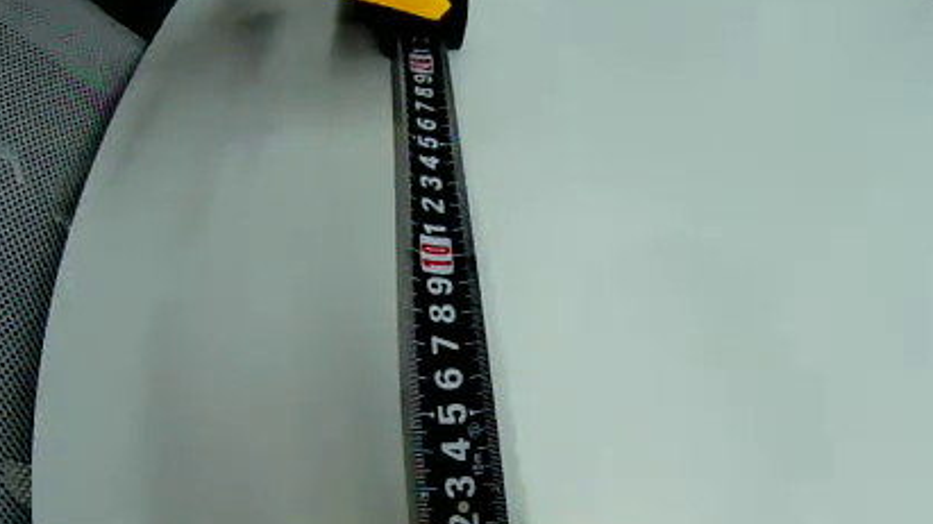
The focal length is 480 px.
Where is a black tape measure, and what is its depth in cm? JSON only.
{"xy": [455, 461], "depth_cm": 11.8}
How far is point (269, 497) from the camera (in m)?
0.133
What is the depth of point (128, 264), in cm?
16.3
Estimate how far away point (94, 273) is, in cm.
16.2
